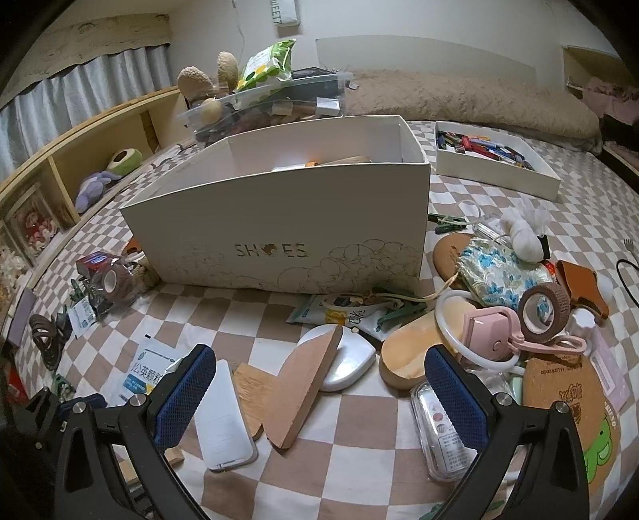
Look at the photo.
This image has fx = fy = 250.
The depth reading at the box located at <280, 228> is 7.0 in.
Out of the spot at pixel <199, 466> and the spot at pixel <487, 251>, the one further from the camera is the spot at pixel <487, 251>.
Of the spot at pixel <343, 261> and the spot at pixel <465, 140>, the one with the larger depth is the spot at pixel <465, 140>.
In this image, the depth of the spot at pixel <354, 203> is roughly 6.0 in.
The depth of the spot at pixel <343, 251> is 7.1 in.
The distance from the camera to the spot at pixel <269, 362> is 7.3 in.
